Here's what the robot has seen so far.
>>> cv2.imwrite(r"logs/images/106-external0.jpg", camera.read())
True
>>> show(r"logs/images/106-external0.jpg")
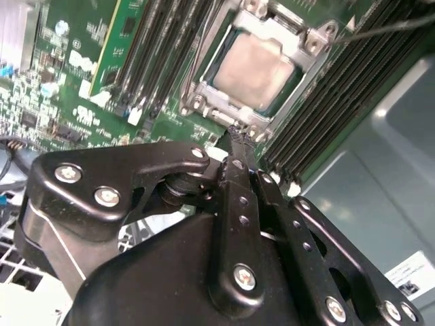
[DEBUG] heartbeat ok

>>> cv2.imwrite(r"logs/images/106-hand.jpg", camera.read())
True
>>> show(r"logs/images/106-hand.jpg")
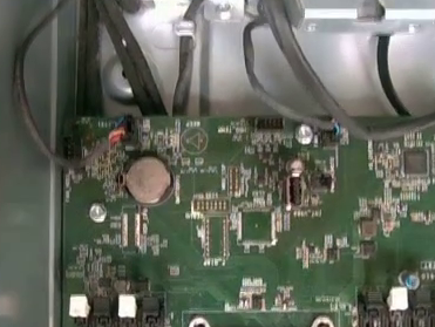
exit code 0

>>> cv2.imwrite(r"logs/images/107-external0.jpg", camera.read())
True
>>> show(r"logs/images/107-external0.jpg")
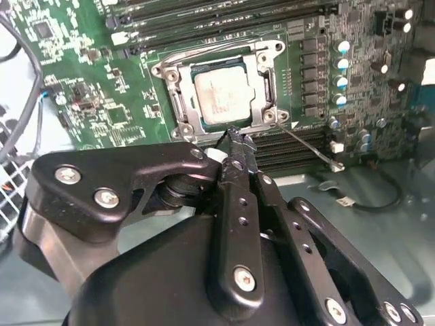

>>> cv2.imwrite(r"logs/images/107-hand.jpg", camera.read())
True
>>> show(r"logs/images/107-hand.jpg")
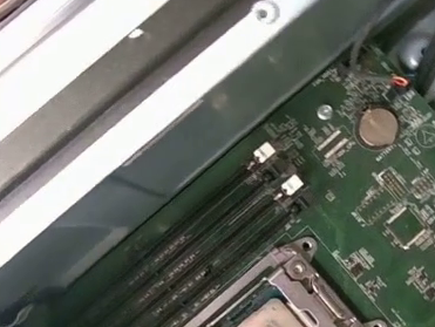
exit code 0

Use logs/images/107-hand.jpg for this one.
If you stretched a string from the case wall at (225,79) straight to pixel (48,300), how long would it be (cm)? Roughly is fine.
Approximately 19 cm.
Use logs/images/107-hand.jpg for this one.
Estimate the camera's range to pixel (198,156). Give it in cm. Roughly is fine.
Approximately 21 cm.
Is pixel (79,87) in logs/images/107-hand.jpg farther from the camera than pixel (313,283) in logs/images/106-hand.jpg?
No.
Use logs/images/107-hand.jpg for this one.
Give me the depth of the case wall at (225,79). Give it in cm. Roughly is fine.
Approximately 9 cm.
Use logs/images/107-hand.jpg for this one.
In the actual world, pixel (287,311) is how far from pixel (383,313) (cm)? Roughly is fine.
Approximately 5 cm.
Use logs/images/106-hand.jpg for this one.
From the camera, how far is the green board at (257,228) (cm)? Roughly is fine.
Approximately 21 cm.
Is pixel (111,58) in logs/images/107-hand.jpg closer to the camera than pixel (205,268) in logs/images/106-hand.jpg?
Yes.
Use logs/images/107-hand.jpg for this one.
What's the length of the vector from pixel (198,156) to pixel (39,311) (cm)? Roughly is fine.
Approximately 11 cm.
